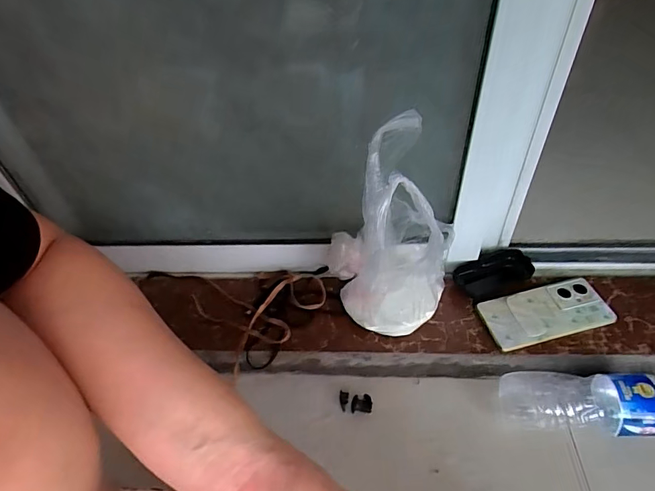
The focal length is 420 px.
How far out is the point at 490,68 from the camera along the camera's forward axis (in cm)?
40.0

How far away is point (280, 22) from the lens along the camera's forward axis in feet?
1.834

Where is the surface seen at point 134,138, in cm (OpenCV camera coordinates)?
(-23.3, -12.9, 51.0)

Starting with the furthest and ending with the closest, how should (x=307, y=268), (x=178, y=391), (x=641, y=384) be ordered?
(x=307, y=268) > (x=641, y=384) > (x=178, y=391)

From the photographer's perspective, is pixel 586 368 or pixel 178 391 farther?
pixel 586 368

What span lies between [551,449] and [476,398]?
0.092 meters

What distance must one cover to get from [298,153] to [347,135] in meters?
0.066

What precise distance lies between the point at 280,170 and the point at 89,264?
0.903 feet

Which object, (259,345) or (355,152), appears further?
(259,345)

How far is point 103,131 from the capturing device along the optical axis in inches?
19.87

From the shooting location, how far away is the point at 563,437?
48.3 cm

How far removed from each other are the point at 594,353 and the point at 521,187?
0.749 feet

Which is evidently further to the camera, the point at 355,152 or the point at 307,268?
the point at 307,268

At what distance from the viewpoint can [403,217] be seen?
1.835 feet

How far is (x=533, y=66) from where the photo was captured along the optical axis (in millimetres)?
404

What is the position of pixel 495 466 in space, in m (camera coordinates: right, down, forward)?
(0.188, 0.248, 0.472)

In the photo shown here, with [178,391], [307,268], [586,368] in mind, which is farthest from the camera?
[307,268]

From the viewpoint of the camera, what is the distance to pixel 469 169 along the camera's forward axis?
1.619 feet

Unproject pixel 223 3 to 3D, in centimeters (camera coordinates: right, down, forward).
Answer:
(-10.3, -24.0, 41.7)

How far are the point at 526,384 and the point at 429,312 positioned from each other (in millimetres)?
140

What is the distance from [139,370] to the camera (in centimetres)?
27.8

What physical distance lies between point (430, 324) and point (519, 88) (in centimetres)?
30.6

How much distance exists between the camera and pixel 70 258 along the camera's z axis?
29.7 centimetres
